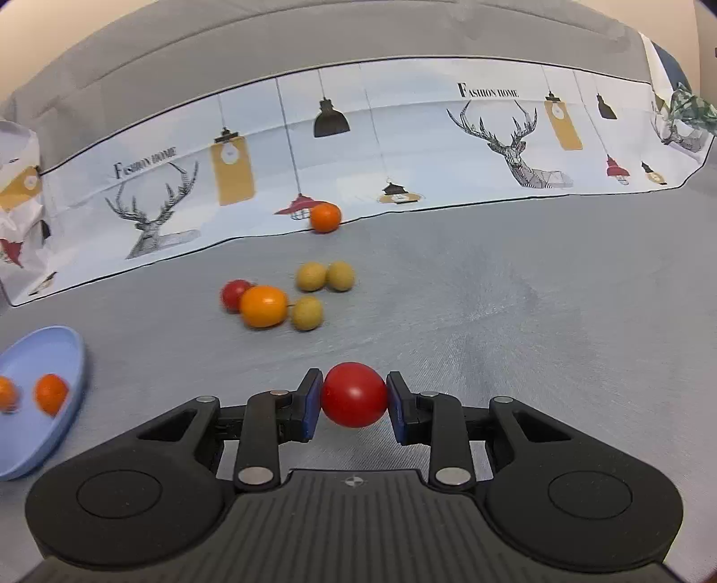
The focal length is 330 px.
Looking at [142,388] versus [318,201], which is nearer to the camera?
[142,388]

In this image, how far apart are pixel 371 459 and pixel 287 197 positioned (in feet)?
1.319

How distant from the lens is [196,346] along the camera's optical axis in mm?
256

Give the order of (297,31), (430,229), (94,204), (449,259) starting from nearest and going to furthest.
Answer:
(449,259) → (430,229) → (297,31) → (94,204)

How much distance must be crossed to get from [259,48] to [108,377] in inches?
19.96

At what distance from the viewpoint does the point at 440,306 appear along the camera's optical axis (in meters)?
0.265

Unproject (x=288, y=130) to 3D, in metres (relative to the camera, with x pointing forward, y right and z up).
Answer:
(0.468, -0.105, 0.263)

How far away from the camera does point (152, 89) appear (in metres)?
0.401

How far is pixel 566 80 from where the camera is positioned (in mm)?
477

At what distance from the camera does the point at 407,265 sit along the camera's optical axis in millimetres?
317

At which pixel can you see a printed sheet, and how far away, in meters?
(403, 148), 0.491 meters

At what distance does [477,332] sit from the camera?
237 mm

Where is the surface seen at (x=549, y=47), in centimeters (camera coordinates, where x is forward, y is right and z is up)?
(45.5, 40.1, 52.3)

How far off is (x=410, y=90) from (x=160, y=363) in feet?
1.698

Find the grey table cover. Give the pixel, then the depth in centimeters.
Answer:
(515, 314), 24.7 centimeters

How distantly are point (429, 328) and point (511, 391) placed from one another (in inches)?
3.14

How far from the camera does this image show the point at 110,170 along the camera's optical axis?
43.8 cm

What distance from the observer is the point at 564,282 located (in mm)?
270

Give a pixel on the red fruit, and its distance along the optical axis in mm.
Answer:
[353, 395], 122 mm

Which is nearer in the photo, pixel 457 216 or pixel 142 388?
pixel 142 388
